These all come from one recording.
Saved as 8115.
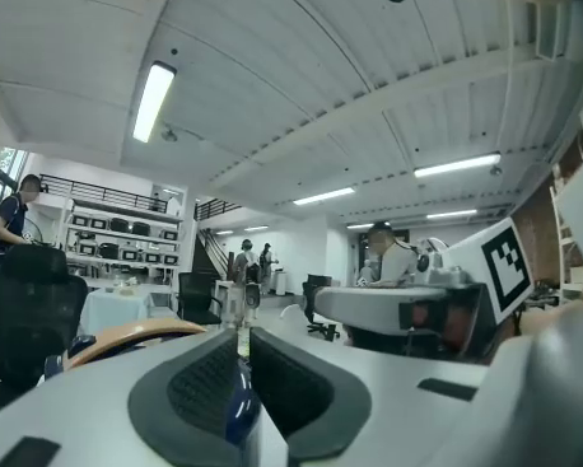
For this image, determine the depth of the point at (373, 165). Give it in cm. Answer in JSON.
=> {"result_cm": 309}
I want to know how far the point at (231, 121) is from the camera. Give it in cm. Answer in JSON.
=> {"result_cm": 204}
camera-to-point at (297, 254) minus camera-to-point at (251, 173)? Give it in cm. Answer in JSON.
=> {"result_cm": 190}
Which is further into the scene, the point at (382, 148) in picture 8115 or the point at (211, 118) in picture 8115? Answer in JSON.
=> {"result": "point at (382, 148) in picture 8115"}
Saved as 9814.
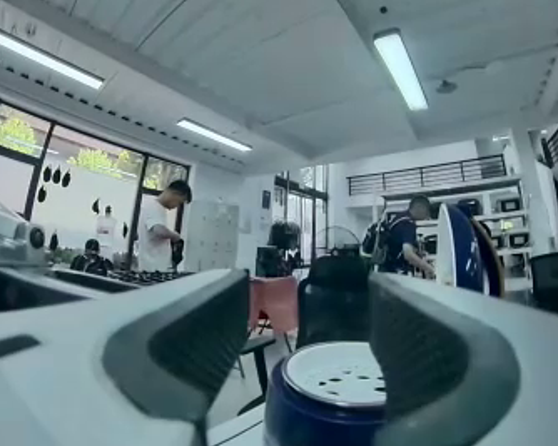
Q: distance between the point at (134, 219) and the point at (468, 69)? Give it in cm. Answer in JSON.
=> {"result_cm": 498}
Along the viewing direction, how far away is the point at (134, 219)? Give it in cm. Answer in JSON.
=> {"result_cm": 397}
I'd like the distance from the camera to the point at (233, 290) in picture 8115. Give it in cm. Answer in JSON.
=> {"result_cm": 326}
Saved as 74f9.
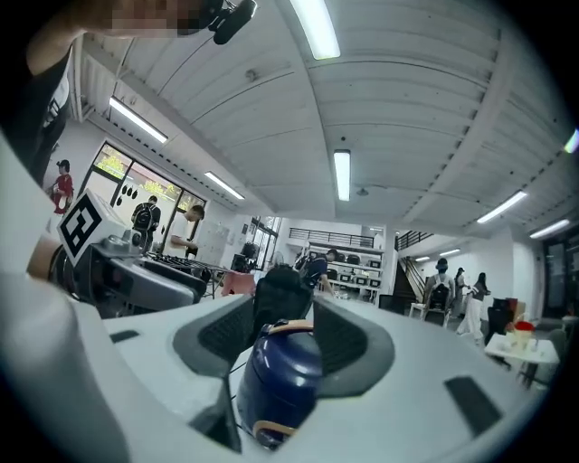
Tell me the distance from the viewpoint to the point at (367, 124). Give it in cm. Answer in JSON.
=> {"result_cm": 119}
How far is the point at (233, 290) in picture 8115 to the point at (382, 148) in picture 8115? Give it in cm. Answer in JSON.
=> {"result_cm": 330}
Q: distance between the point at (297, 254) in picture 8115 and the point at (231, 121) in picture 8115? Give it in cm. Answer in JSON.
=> {"result_cm": 383}
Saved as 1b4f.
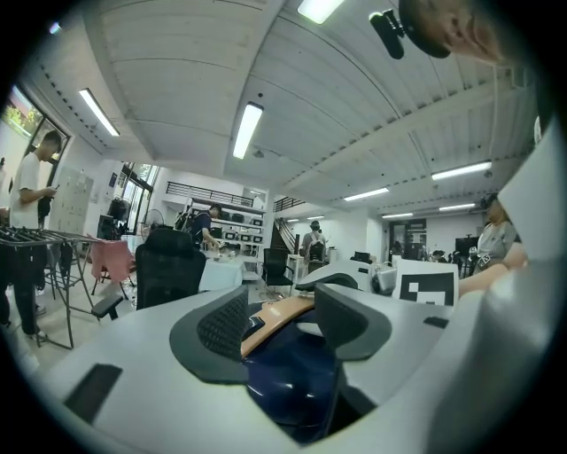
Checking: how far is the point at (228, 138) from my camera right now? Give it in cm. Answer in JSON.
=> {"result_cm": 201}
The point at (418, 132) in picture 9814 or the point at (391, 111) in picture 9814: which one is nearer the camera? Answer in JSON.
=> {"result": "point at (391, 111) in picture 9814"}
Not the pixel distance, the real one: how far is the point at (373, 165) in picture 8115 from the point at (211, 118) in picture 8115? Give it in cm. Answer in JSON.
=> {"result_cm": 254}
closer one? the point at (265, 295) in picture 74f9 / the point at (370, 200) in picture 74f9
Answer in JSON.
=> {"result": "point at (265, 295) in picture 74f9"}
